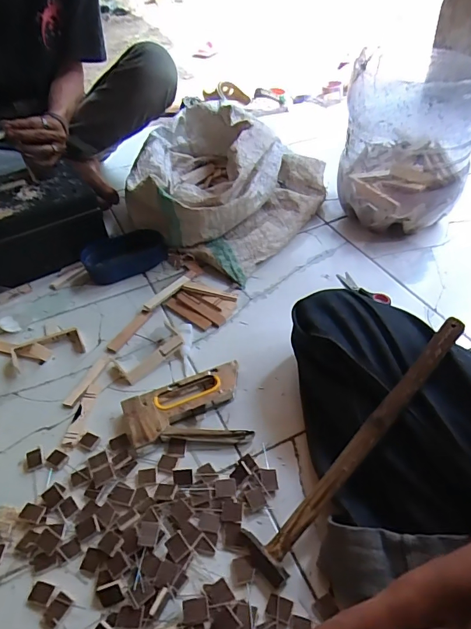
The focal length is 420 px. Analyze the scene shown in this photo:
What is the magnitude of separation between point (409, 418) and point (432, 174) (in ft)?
1.69

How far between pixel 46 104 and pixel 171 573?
1043 mm

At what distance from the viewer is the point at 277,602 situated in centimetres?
41.6

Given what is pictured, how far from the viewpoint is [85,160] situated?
100.7 cm

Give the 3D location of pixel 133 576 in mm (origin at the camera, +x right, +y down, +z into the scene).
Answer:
(-104, 269, 431)

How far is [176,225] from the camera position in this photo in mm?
778

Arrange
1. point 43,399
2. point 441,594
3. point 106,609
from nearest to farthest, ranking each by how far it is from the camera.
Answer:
point 441,594
point 106,609
point 43,399

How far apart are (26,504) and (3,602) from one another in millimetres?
95

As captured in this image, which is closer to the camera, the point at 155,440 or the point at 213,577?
the point at 213,577

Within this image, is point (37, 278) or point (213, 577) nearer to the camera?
point (213, 577)

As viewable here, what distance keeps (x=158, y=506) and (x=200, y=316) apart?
31.6cm

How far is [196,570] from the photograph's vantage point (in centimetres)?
44.1

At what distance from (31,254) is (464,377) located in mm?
726

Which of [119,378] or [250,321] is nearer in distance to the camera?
[119,378]

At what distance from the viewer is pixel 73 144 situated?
0.95 meters

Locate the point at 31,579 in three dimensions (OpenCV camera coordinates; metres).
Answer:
(-0.215, 0.280, 0.444)

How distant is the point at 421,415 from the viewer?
0.43 m

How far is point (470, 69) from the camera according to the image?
813 mm

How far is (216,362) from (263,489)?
0.714 ft

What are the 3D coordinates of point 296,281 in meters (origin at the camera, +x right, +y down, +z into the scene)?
(0.113, -0.061, 0.781)

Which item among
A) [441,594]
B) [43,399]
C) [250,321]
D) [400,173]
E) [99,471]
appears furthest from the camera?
[400,173]

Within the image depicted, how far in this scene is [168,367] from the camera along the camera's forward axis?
650 mm

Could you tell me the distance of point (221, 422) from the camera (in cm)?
57.4
